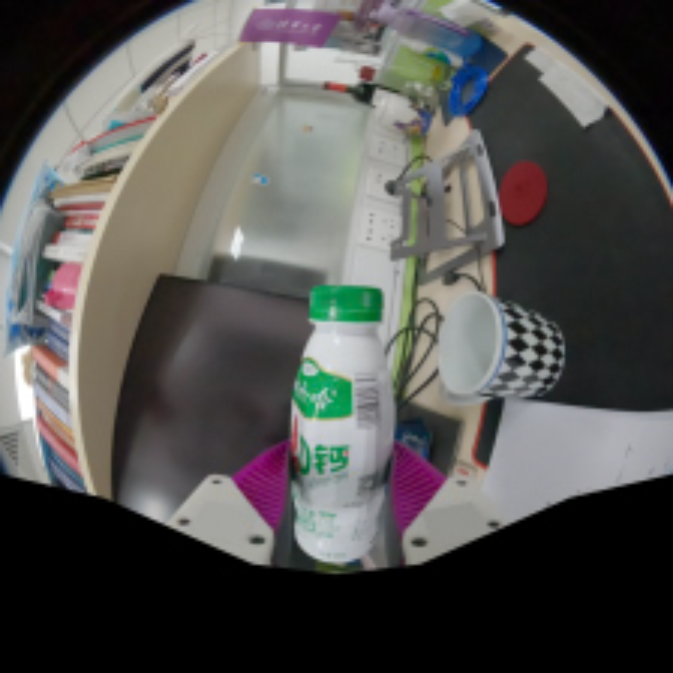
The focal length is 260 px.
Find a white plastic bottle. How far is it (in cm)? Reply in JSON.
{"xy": [341, 422], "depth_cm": 10.4}
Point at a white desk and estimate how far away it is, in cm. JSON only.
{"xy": [301, 187], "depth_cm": 48.0}
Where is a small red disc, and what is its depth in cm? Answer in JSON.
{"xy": [530, 193], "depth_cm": 18.8}
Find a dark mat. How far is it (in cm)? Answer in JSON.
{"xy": [211, 356], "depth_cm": 33.9}
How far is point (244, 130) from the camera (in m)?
0.448
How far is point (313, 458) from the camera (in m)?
0.107
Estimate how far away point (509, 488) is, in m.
0.169
